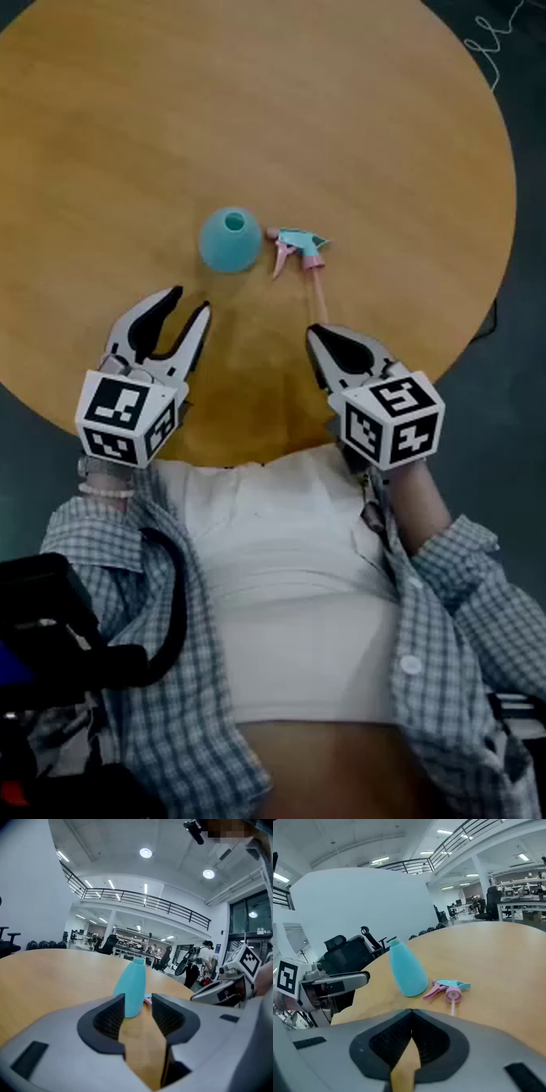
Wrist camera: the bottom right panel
Checking: how far is the spot at pixel column 422, row 992 from my camera right now?
A) 209 mm
B) 335 mm
-> A) 209 mm
depth of the bottle at column 407, row 969
A) 194 mm
B) 344 mm
-> A) 194 mm
Straight-line distance, the bottle at column 407, row 969 to the spot at pixel column 371, row 910?
A) 1234 mm
B) 2586 mm
C) 5423 mm
-> B) 2586 mm
depth of the spot at pixel column 380, row 1002
A) 139 mm
B) 237 mm
C) 48 mm
D) 82 mm
-> B) 237 mm
